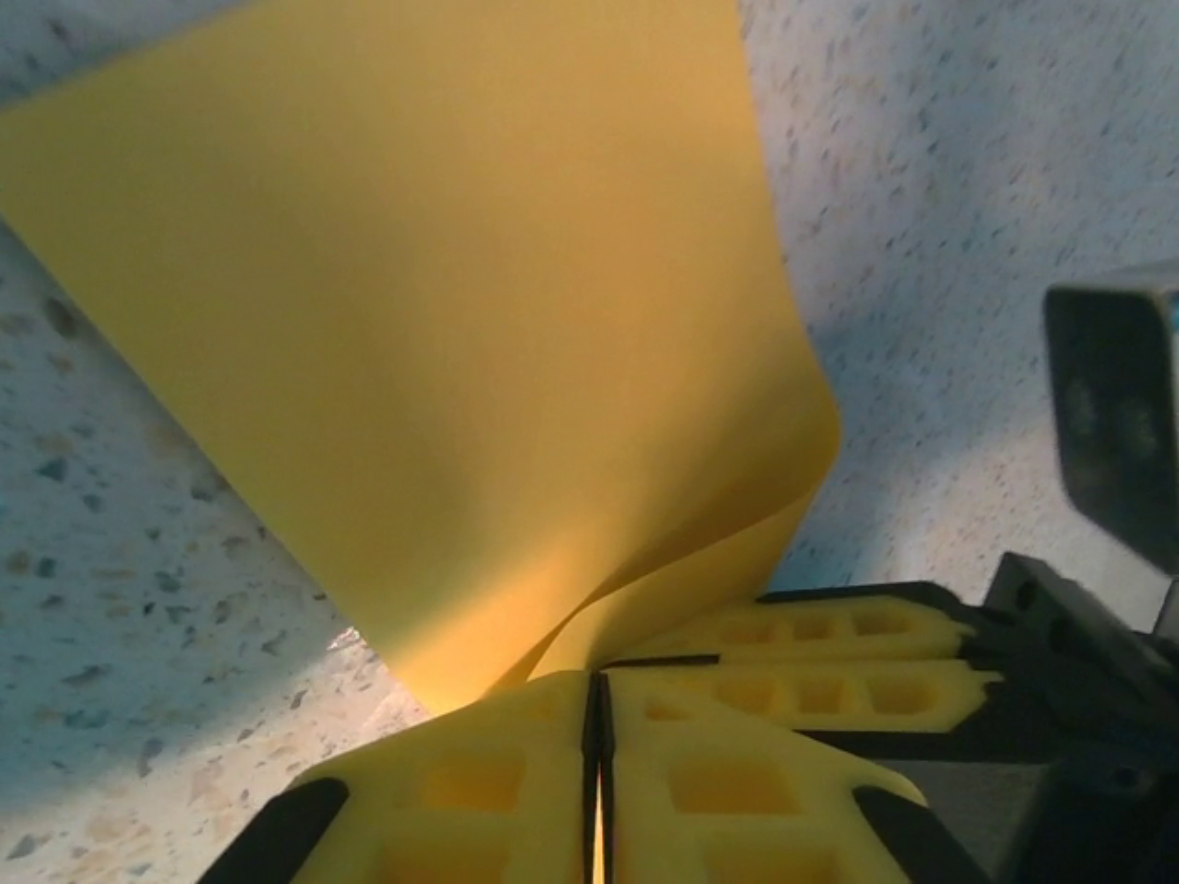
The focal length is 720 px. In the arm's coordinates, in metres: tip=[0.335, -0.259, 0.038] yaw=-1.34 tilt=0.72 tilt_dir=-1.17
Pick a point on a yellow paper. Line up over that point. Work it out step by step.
Yellow paper: pixel (435, 258)
Where the gripper would land: (491, 617)
Offset right in the image ≈ -0.005 m
Offset up in the image ≈ 0.055 m
Image right, in the arm's axes = (cos(yaw), sin(yaw)) = (cos(-1.34), sin(-1.34)) = (0.229, -0.973)
Image up, in the arm's axes = (-sin(yaw), cos(yaw)) = (0.973, 0.229)
Move = offset right × image right + offset up × image up = -0.005 × (0.229, -0.973) + 0.055 × (0.973, 0.229) = (0.052, 0.017) m
Goal = tip + move = (0.335, -0.259) + (0.052, 0.017) = (0.387, -0.242) m
Distance to move = √(0.052² + 0.017²) = 0.055 m
Lined up to begin with (within 0.02 m)? 0.055 ≥ 0.02, so no
